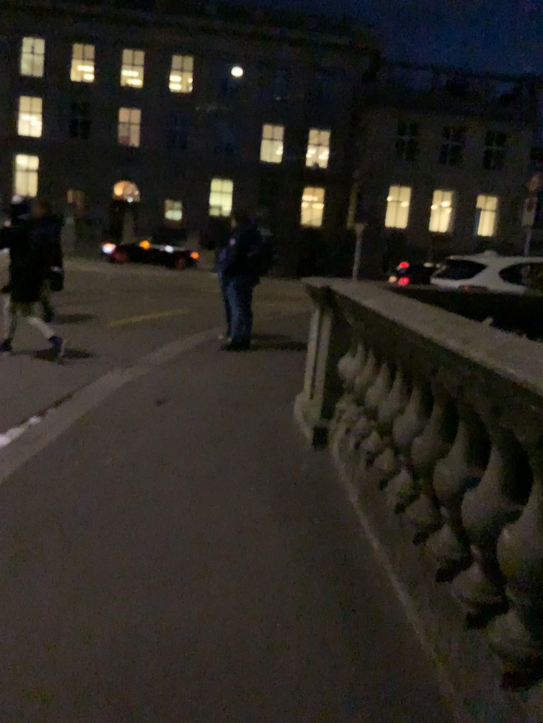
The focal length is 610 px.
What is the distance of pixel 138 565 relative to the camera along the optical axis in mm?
2422

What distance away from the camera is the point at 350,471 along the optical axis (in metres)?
3.27

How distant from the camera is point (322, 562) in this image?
8.37 feet

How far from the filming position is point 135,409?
4.50m

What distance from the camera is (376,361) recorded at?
10.1 feet

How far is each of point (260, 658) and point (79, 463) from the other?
6.09ft

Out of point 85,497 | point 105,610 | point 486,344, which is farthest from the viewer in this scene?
point 85,497

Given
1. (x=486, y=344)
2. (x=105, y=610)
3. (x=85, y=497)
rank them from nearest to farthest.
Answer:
1. (x=486, y=344)
2. (x=105, y=610)
3. (x=85, y=497)

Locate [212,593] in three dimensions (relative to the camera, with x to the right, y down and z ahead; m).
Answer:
(-0.22, 0.90, 2.27)

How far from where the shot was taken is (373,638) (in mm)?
2076

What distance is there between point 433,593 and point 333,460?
160cm

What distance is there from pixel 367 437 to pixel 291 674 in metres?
1.42

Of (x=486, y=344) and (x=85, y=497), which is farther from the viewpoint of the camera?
(x=85, y=497)

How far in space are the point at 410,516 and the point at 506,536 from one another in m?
0.82

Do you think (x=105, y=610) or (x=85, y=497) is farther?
(x=85, y=497)

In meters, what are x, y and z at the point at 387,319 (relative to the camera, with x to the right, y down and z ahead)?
(0.48, -0.14, 2.51)

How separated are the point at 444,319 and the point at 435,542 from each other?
798mm

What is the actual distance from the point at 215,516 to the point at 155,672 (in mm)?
1050

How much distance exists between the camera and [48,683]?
70.2 inches

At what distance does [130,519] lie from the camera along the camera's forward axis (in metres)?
2.79

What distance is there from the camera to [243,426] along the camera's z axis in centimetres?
429

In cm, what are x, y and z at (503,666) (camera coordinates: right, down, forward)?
(62, 84, 162)
